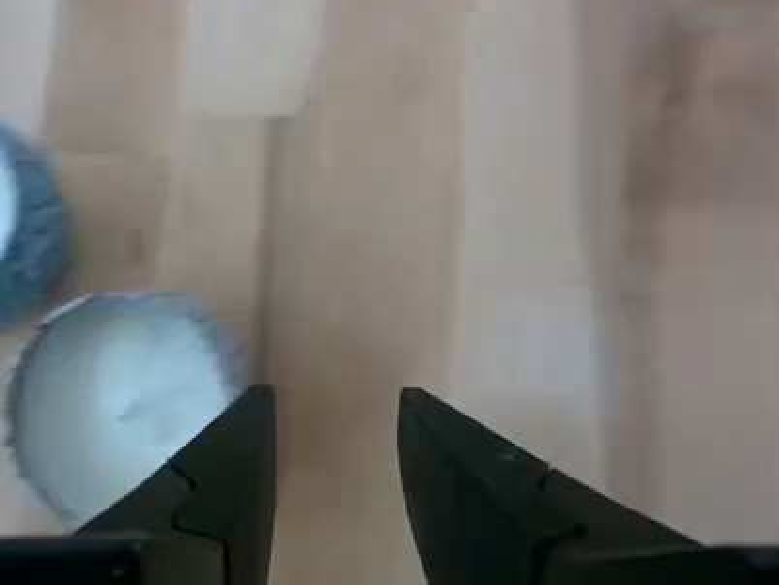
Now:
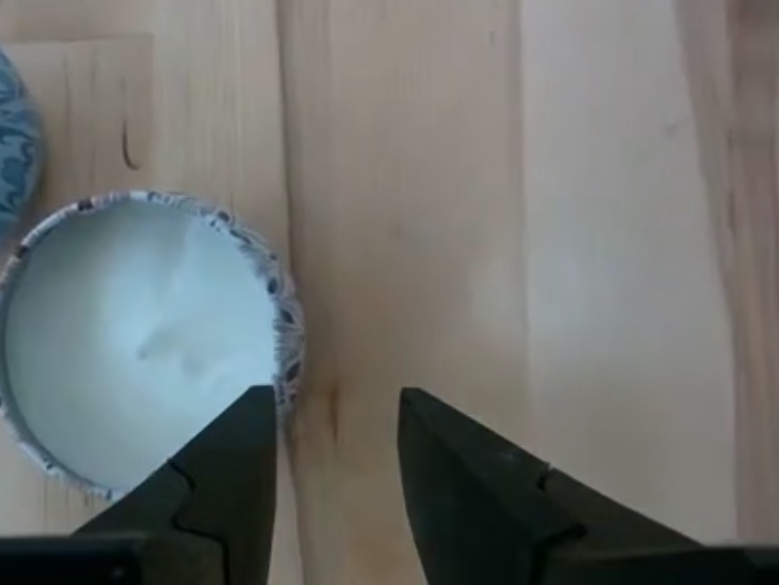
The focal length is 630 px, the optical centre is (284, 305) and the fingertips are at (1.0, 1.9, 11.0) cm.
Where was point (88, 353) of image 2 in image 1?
[81, 412]
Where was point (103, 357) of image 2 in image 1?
[92, 417]
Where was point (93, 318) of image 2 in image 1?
[89, 386]
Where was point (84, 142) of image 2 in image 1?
[102, 242]
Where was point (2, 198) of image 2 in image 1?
[30, 281]
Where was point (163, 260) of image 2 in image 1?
[149, 347]
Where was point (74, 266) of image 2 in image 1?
[80, 344]
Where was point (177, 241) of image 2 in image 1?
[161, 334]
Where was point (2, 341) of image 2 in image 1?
[18, 396]
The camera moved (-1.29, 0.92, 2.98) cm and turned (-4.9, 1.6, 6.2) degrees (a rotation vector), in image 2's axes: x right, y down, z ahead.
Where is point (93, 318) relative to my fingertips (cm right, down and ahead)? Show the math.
Same point in image 1: (89, 386)
Lens distortion: small
Without the rotation = (89, 386) rotated by (4.9, -1.6, -6.2) degrees = (78, 354)
Parallax in y = 354 − 318 = 36 px
Pixels from centre = 354 − 305 = 49 px
Depth = (focal length × move down − pixels from centre × move ahead) / parallax = (630 × 0.92 − 49 × 2.98) / 36 = (579.6 − 146.02) / 36 = 433.58 / 36 = 12.0 cm
Right of the camera = (x − centre x) × depth / focal length = (93 − 284) × 12.0 / 630 = -3.6 cm
Down from the camera = (y − centre y) × depth / focal length = (318 − 305) × 12.0 / 630 = 0.2 cm
Offset = (right, down, depth) − fingertips = (-3.6, 0.2, 12.0) − (1.0, 1.9, 11.0) = (-4.6, -1.7, 1.0) cm
Is that point where the fingertips would close? no
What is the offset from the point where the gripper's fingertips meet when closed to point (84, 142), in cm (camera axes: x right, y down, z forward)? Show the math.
Same point in image 1: (102, 242)
Lens distortion: small
Without the rotation = (102, 242) rotated by (4.9, -1.6, -6.2) degrees = (72, 208)
Parallax in y = 208 − 142 = 66 px
Pixels from centre = 208 − 305 = -97 px
Depth = (focal length × move down − pixels from centre × move ahead) / parallax = (630 × 0.92 − (-97) × 2.98) / 66 = (579.6 − (-289.06)) / 66 = 868.66 / 66 = 13.2 cm
Right of the camera = (x − centre x) × depth / focal length = (84 − 284) × 13.2 / 630 = -4.2 cm
Down from the camera = (y − centre y) × depth / focal length = (142 − 305) × 13.2 / 630 = -3.4 cm
Offset = (right, down, depth) − fingertips = (-4.2, -3.4, 13.2) − (1.0, 1.9, 11.0) = (-5.2, -5.3, 2.2) cm
Is that point where the fingertips would close? no
